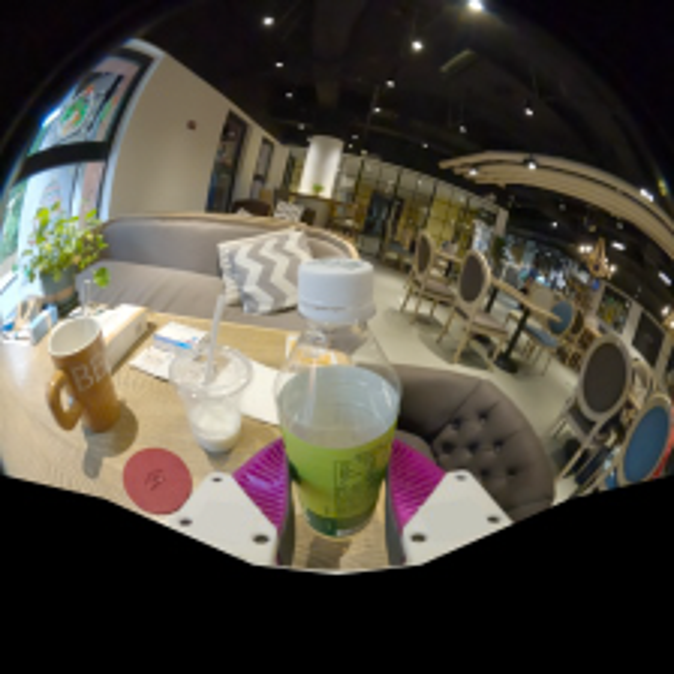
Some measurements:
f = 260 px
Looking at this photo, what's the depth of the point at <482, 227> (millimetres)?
Roughly 5594 mm.
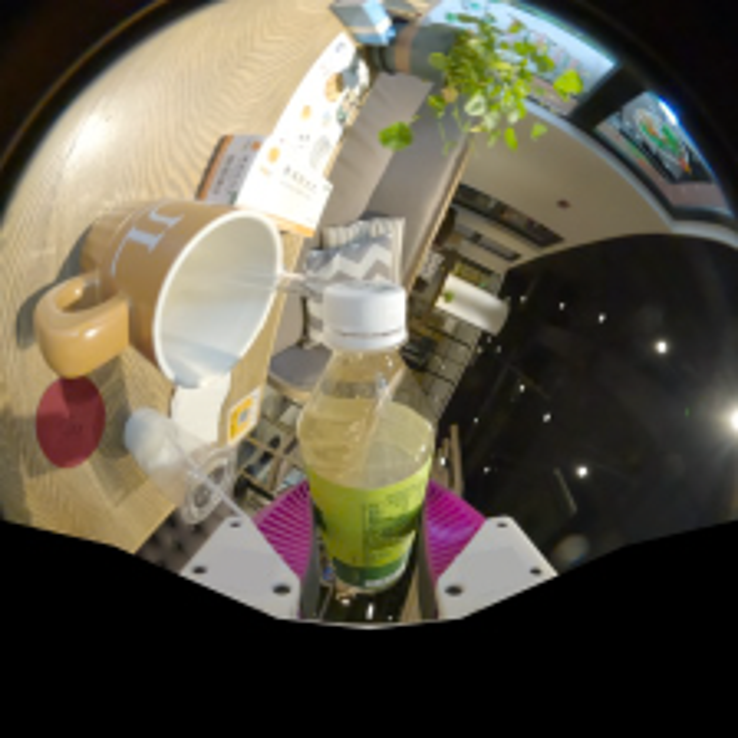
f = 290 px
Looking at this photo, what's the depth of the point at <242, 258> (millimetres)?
Roughly 142 mm.
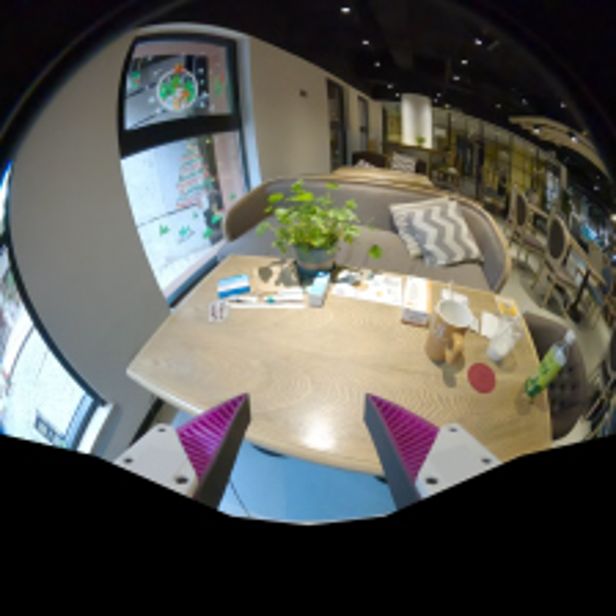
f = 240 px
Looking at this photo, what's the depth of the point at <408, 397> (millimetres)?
Roughly 448 mm.
